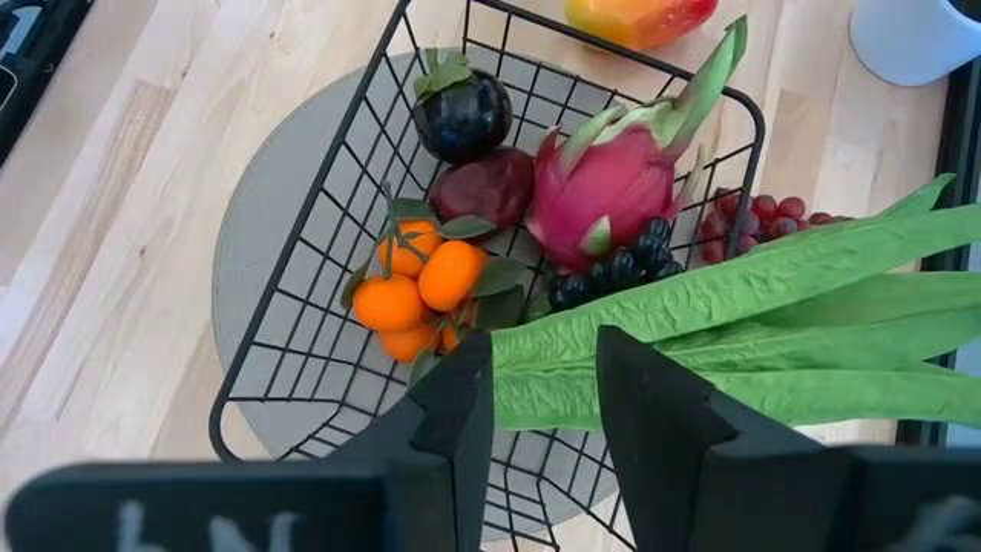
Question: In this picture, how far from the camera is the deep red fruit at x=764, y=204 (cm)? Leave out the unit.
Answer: 37

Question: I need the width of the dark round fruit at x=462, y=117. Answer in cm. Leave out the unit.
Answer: 6

